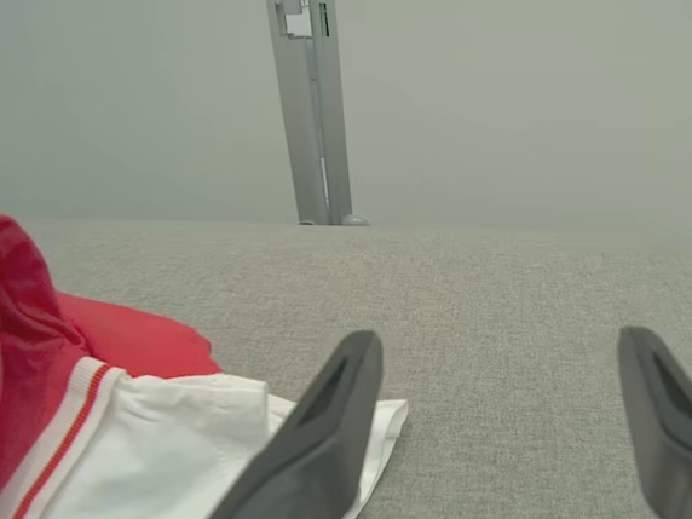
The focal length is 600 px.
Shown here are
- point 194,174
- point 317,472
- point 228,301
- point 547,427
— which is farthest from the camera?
point 194,174

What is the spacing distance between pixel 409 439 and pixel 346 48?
0.482 meters

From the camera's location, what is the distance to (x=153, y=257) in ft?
1.396

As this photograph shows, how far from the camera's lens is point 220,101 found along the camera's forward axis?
0.681 metres

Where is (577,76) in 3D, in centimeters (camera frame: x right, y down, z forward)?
(24.0, -19.3, 60.1)

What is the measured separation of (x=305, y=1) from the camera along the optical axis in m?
0.622

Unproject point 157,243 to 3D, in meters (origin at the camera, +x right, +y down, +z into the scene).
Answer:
(-0.125, -0.010, 0.443)

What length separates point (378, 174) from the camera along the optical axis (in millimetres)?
692

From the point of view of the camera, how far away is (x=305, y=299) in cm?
35.9

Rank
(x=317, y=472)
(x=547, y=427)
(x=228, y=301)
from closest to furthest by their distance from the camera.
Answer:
(x=317, y=472) → (x=547, y=427) → (x=228, y=301)

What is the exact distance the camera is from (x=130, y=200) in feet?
2.483

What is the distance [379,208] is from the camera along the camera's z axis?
709mm

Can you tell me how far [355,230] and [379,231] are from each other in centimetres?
1.7

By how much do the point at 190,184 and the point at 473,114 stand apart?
330 mm

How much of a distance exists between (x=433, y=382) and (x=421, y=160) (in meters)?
0.428

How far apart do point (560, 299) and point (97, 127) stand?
571 mm

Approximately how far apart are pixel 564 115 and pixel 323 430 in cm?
61.2

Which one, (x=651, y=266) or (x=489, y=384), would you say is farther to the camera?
(x=651, y=266)

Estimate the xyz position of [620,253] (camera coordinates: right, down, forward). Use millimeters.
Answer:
(190, -5, 391)

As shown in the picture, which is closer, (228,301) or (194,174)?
(228,301)

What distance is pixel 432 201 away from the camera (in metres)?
0.693

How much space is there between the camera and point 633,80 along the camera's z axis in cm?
59.1
